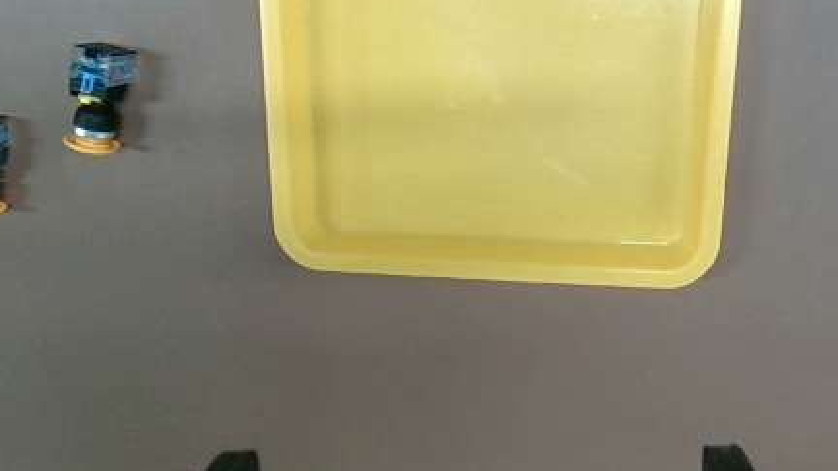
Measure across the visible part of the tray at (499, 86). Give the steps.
Physical span ≈ 32.9 cm
Edges: (266, 89), (732, 101)
Span in pixels = √((732 - 266)² + (101 - 89)²) = 466 px
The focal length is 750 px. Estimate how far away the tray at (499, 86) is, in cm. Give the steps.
Depth = focal length × physical span / span in pixels = 750 × 32.9 / 466 = 53.0 cm
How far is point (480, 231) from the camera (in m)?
0.582
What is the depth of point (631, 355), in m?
0.597
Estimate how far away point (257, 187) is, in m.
0.588
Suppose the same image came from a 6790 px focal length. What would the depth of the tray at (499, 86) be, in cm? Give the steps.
Depth = focal length × physical span / span in pixels = 6790 × 32.9 / 466 = 479.4 cm
